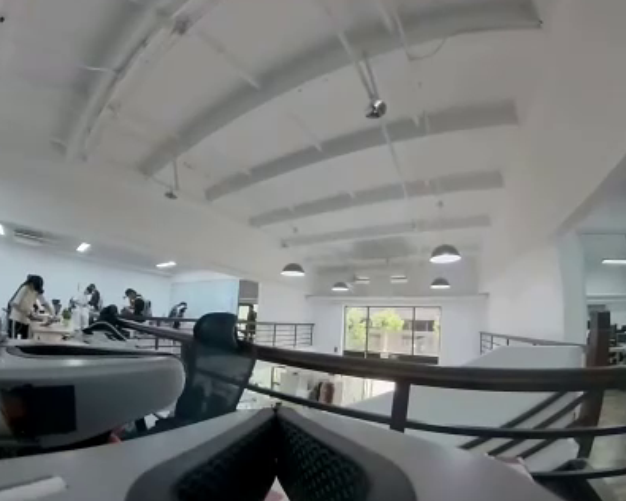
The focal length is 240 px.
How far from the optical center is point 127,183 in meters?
3.43

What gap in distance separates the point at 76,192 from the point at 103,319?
8.339 ft

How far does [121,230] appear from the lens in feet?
11.06

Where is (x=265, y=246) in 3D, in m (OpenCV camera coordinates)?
(-1.212, -0.115, 6.095)

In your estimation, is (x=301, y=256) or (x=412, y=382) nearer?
(x=412, y=382)

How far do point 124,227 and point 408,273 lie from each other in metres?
6.44

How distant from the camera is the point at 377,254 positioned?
631.7 cm

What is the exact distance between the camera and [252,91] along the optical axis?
2.52m

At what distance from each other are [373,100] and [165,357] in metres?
2.33

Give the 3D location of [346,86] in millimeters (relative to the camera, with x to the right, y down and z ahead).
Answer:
(426, -1912, 2616)

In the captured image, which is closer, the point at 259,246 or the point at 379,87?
the point at 379,87

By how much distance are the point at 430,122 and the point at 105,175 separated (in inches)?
195.17

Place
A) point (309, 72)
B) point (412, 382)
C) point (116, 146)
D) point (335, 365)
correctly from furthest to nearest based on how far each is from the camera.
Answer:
point (116, 146) → point (309, 72) → point (335, 365) → point (412, 382)

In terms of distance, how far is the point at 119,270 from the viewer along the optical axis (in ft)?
15.48

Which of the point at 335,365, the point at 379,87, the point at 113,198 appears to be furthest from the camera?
the point at 113,198

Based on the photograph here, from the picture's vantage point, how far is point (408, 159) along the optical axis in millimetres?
3689

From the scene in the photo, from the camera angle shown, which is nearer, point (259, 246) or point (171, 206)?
point (171, 206)

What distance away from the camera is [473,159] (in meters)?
3.50

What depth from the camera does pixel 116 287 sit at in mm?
4583

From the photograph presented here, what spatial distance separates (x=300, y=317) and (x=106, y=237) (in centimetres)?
509.6

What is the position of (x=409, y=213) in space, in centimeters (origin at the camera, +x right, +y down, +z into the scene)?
(207.5, -82.3, 513.1)

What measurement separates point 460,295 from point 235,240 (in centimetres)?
551.1

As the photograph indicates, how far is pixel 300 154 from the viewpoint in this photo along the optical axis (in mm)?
3867
